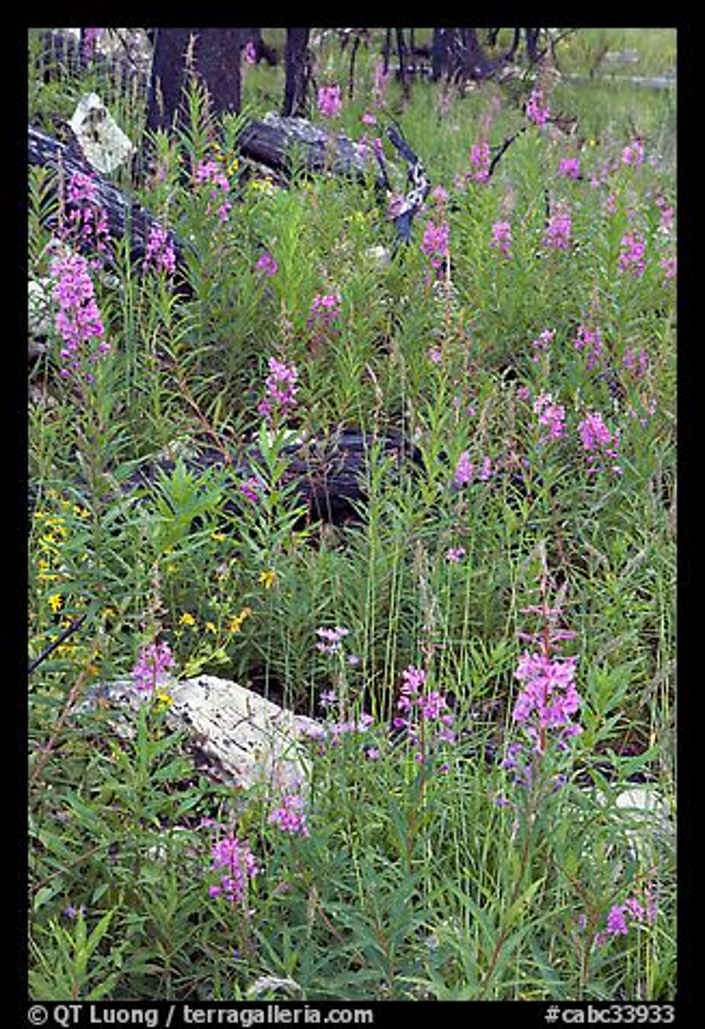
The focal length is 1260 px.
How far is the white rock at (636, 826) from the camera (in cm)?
295.9
